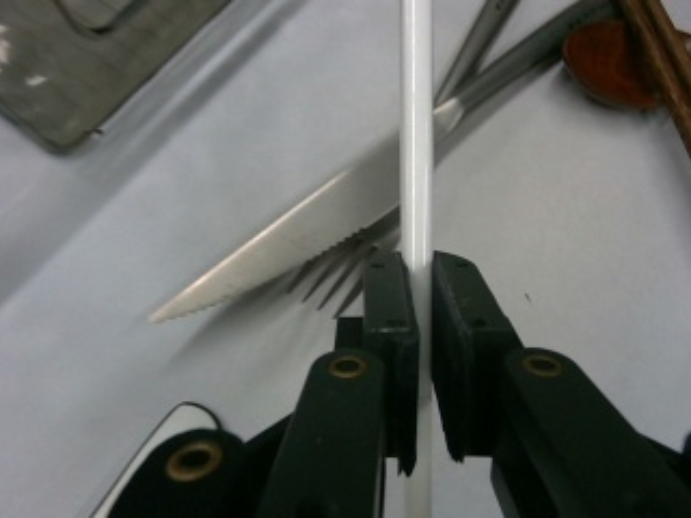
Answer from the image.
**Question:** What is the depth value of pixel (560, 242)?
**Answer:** Depth: 172 mm.

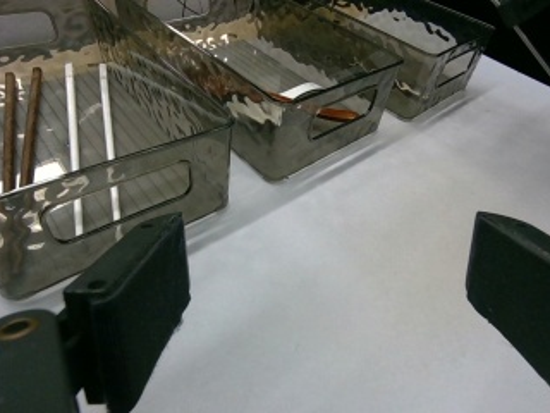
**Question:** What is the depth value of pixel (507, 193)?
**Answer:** Depth: 337 mm.

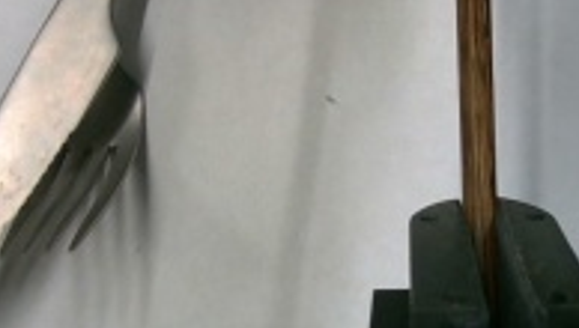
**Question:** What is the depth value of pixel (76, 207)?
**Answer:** Depth: 186 mm.

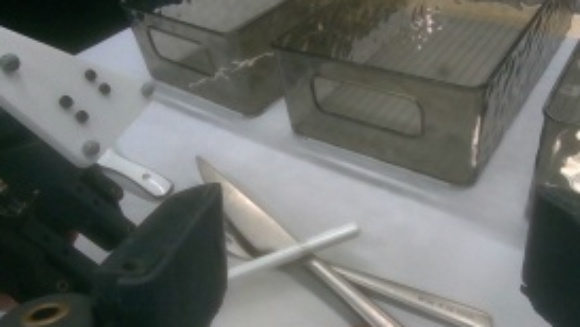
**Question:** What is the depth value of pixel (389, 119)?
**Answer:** Depth: 309 mm.

